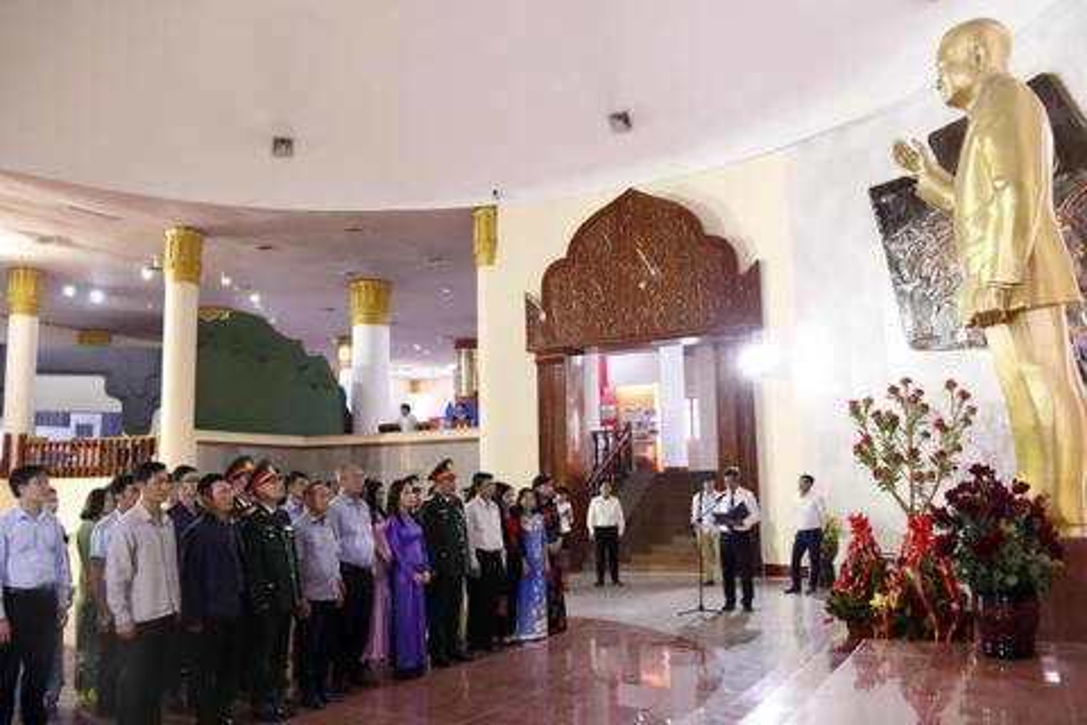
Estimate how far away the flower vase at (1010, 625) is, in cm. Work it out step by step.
Opposite edges: (1006, 593), (1006, 658)
True size: about 28.1 cm
Apparent size = 658 - 593 = 65 px
Focal length: about 830 px
Depth = focal length * true size / apparent size = 830 * 28.1 / 65 = 358.8 cm
